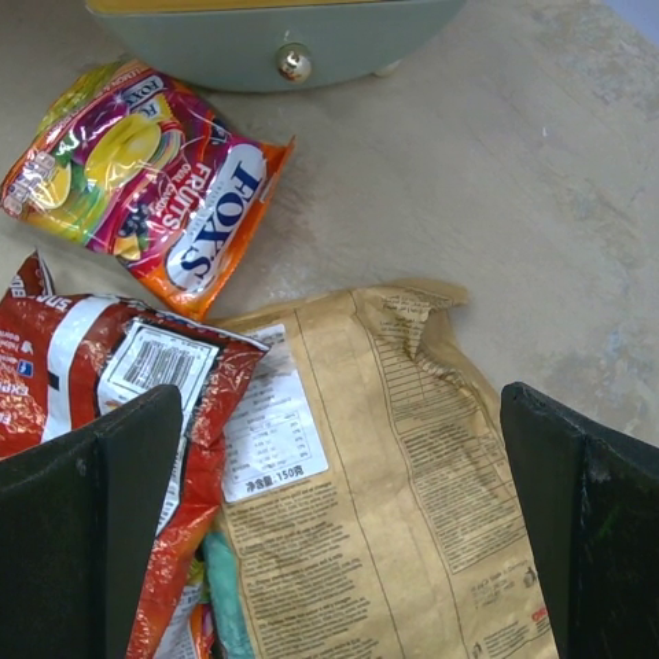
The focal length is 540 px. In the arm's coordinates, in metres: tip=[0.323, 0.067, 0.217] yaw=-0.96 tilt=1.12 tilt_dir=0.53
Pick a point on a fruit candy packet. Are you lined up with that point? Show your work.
Fruit candy packet: at (132, 172)
Where the gripper would land if it went straight down: (297, 425)
Offset right in the image ≈ -0.101 m
Offset up in the image ≈ 0.149 m
Image right, in the arm's axes = (cos(yaw), sin(yaw)) = (cos(-0.96), sin(-0.96)) = (0.574, -0.819)
Image up, in the arm's axes = (-sin(yaw), cos(yaw)) = (0.819, 0.574)
Move = offset right · image right + offset up · image up = -0.101 · (0.574, -0.819) + 0.149 · (0.819, 0.574) = (0.064, 0.168) m
Goal = tip + move = (0.323, 0.067) + (0.064, 0.168) = (0.387, 0.235) m
Distance to move = √(0.064² + 0.168²) = 0.180 m
Lined up (within 0.02 m)? 0.180 ≥ 0.02, so no
